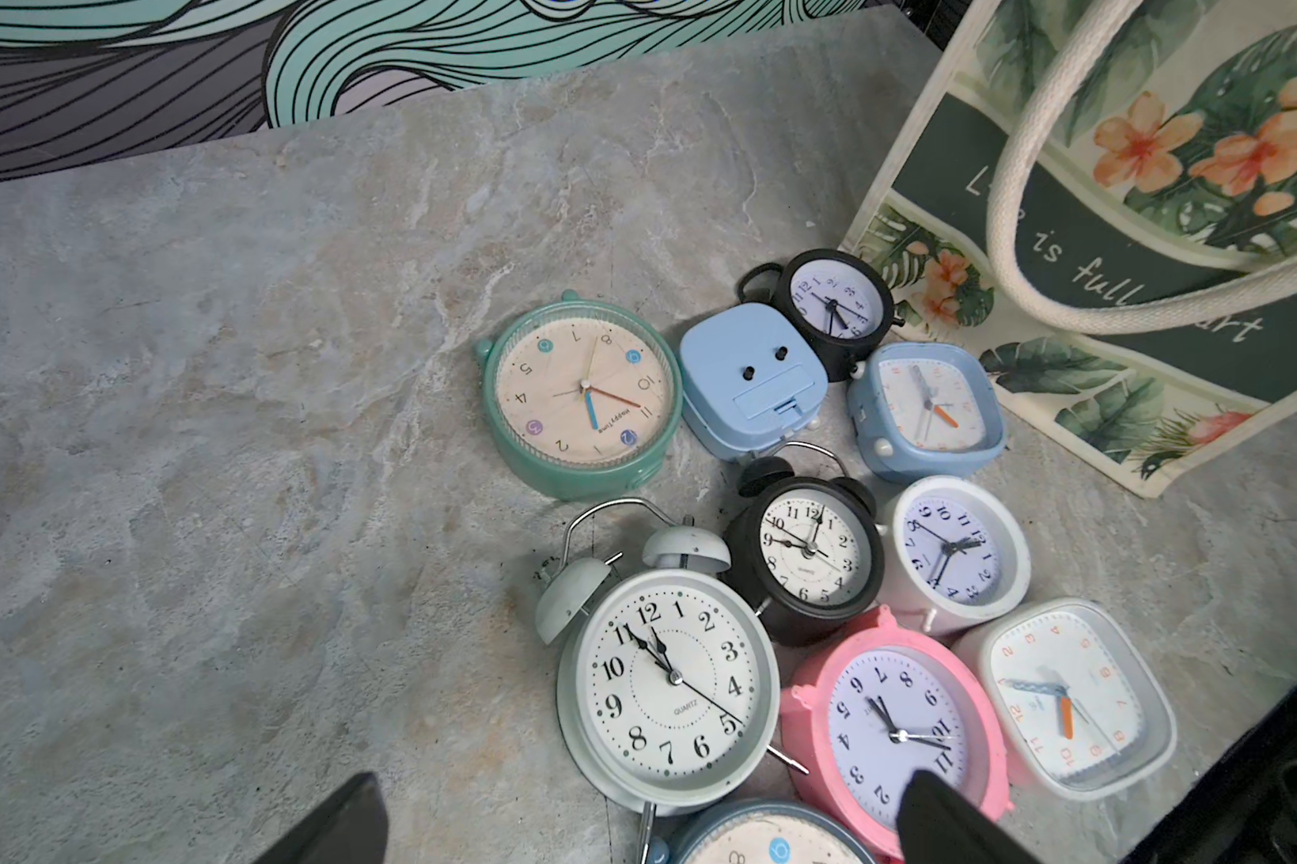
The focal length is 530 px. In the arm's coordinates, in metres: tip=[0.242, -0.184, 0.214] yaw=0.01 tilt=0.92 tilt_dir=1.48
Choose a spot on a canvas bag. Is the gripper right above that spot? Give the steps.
Canvas bag: at (1230, 143)
Spot straight below the gripper: (600, 768)
Gap right in the image ≈ 0.272 m
Gap up in the image ≈ 0.238 m
Image right, in the arm's axes = (cos(yaw), sin(yaw)) = (cos(0.01), sin(0.01)) = (1.000, 0.010)
Image up, in the arm's axes = (-sin(yaw), cos(yaw)) = (-0.010, 1.000)
Move = gap right * image right + gap up * image up = 0.272 * (1.000, 0.010) + 0.238 * (-0.010, 1.000) = (0.270, 0.241) m
Goal = tip + move = (0.242, -0.184) + (0.270, 0.241) = (0.512, 0.057) m
Length of the move = sqrt(0.270^2 + 0.241^2) = 0.362 m
Lined up (within 0.02 m)? 0.362 >= 0.02, so no
